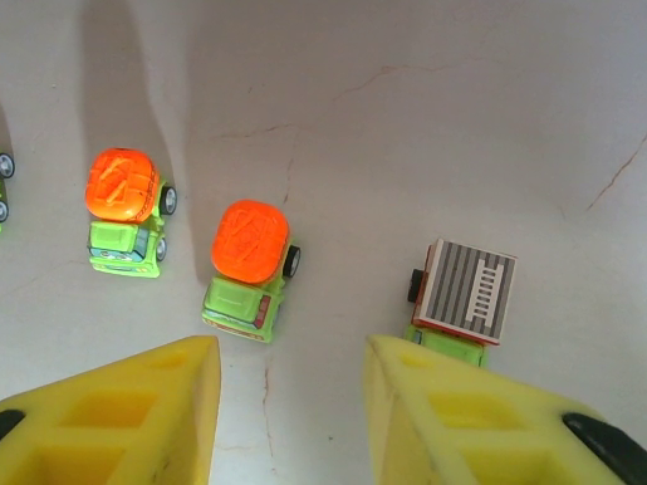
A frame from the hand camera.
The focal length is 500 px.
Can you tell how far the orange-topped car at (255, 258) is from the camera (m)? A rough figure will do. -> Roughly 0.18 meters
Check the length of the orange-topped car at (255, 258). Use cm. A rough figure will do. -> Roughly 5 centimeters
